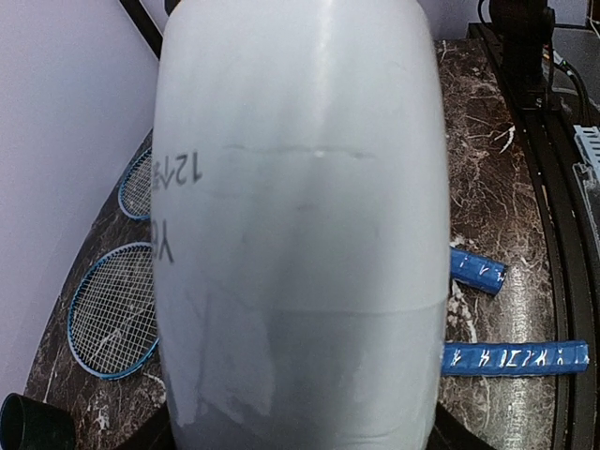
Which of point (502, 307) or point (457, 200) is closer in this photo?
point (502, 307)

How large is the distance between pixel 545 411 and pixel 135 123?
86.0 cm

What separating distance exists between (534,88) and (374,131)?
1.540 ft

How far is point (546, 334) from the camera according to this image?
20.1 centimetres

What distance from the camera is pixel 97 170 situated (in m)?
0.591

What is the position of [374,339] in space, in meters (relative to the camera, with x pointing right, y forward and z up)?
(0.012, 0.045, -0.017)

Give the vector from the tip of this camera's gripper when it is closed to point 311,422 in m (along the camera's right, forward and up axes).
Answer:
(0.001, -0.048, 0.023)

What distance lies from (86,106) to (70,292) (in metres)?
0.384

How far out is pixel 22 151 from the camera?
0.432 meters

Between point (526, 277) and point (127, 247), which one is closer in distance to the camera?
point (526, 277)

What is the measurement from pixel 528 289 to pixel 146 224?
0.507m

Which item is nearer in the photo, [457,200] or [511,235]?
[511,235]

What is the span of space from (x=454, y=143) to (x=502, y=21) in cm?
18.3

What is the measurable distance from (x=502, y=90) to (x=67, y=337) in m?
0.757

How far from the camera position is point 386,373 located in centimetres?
4.6

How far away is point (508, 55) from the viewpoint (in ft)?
1.108

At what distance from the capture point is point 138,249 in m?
0.444

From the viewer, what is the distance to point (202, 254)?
0.153 feet

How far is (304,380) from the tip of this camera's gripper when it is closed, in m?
0.057

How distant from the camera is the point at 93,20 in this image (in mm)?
529

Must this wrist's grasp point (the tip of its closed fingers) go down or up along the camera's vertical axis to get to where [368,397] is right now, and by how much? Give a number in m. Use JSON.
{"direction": "up", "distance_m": 0.027}

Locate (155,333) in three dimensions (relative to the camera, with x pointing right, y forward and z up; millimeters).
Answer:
(-164, 347, -128)

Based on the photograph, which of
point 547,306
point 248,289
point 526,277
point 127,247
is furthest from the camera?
point 127,247

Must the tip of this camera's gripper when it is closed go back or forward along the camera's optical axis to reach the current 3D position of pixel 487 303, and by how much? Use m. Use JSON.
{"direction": "forward", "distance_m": 0.147}

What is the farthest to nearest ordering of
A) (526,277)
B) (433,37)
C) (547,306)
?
(433,37) > (526,277) > (547,306)

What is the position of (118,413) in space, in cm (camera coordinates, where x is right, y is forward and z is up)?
(-20.7, 29.9, -22.4)

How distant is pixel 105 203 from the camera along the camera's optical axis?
0.574 meters
